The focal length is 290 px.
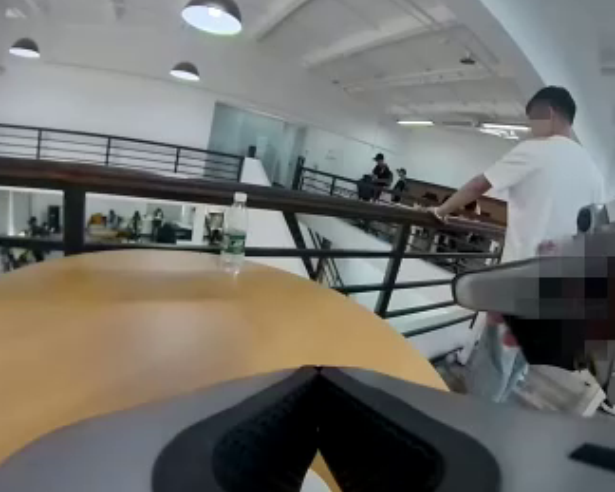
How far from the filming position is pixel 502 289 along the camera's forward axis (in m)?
0.17

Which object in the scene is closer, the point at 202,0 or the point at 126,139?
the point at 202,0

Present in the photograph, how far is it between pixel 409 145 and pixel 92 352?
736.3 cm

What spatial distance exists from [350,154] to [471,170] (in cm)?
286.2

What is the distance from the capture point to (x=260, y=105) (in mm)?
5911

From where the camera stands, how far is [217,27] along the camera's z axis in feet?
6.77

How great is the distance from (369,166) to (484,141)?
275.8 centimetres

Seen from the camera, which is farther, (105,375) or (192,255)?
(192,255)

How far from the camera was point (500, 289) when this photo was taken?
16.6cm

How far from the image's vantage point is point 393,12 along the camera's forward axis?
332.3 centimetres

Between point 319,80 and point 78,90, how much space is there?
5306 millimetres

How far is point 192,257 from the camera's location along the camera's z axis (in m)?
0.86

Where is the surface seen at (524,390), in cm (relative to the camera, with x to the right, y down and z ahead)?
(163.5, 113.1, 175.9)

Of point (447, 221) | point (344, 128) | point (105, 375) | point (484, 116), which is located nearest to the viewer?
point (105, 375)

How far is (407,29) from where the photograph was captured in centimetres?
348.4

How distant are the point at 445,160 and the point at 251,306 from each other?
6.70 metres

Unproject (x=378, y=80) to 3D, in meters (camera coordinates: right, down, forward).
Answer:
(1.542, -3.562, 5.491)

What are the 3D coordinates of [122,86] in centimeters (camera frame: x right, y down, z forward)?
(-367.5, -307.8, 456.8)

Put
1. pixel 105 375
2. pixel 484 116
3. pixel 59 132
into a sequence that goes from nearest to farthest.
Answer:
1. pixel 105 375
2. pixel 59 132
3. pixel 484 116

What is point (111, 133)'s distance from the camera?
15.741 ft

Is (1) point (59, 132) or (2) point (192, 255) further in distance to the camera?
(1) point (59, 132)

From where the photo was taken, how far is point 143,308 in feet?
1.82

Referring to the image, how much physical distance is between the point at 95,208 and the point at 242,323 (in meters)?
6.00
